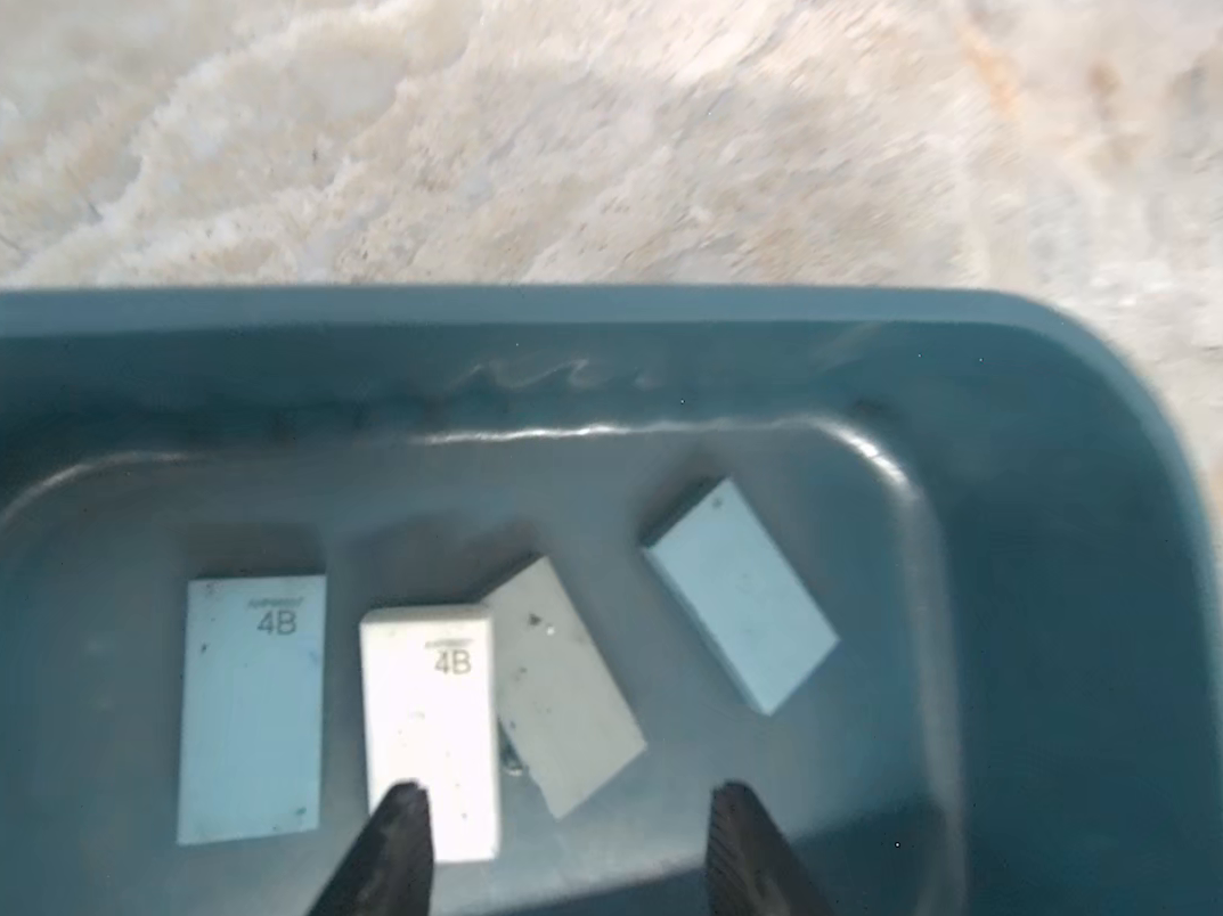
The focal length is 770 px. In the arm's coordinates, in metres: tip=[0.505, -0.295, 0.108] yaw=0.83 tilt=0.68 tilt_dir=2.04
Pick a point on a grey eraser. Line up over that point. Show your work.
Grey eraser: at (562, 689)
Where the gripper would land: (498, 706)
Error right in the picture ≈ 0.015 m
Error up in the picture ≈ 0.000 m
Picture right, in the arm's axes = (cos(yaw), sin(yaw)) = (cos(0.83), sin(0.83)) = (0.675, 0.738)
Picture up, in the arm's axes = (-sin(yaw), cos(yaw)) = (-0.738, 0.675)
Move = error right × picture right + error up × picture up = 0.015 × (0.675, 0.738) + 0.000 × (-0.738, 0.675) = (0.010, 0.011) m
New position = tip + move = (0.505, -0.295) + (0.010, 0.011) = (0.515, -0.284) m
Distance to move = √(0.010² + 0.011²) = 0.015 m
Lined up to begin with (within 0.02 m)? 0.015 < 0.02, so yes
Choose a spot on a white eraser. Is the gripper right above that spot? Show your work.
White eraser: at (431, 724)
Where the gripper would land: (498, 706)
Error right in the picture ≈ -0.013 m
Error up in the picture ≈ -0.002 m
Picture right, in the arm's axes = (cos(yaw), sin(yaw)) = (cos(0.83), sin(0.83)) = (0.675, 0.738)
Picture up, in the arm's axes = (-sin(yaw), cos(yaw)) = (-0.738, 0.675)
Move = error right × picture right + error up × picture up = -0.013 × (0.675, 0.738) + (-0.002) × (-0.738, 0.675) = (-0.007, -0.011) m
New position = tip + move = (0.505, -0.295) + (-0.007, -0.011) = (0.498, -0.306) m
Distance to move = √((-0.007)² + (-0.011)²) = 0.013 m
Lined up (within 0.02 m)? 0.013 < 0.02, so yes
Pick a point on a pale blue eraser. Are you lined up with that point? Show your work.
Pale blue eraser: at (254, 712)
Where the gripper would land: (498, 706)
Error right in the picture ≈ -0.045 m
Error up in the picture ≈ 0.000 m
Picture right, in the arm's axes = (cos(yaw), sin(yaw)) = (cos(0.83), sin(0.83)) = (0.675, 0.738)
Picture up, in the arm's axes = (-sin(yaw), cos(yaw)) = (-0.738, 0.675)
Move = error right × picture right + error up × picture up = -0.045 × (0.675, 0.738) + 0.000 × (-0.738, 0.675) = (-0.030, -0.033) m
New position = tip + move = (0.505, -0.295) + (-0.030, -0.033) = (0.475, -0.328) m
Distance to move = √((-0.030)² + (-0.033)²) = 0.045 m
Lined up (within 0.02 m)? 0.045 ≥ 0.02, so no
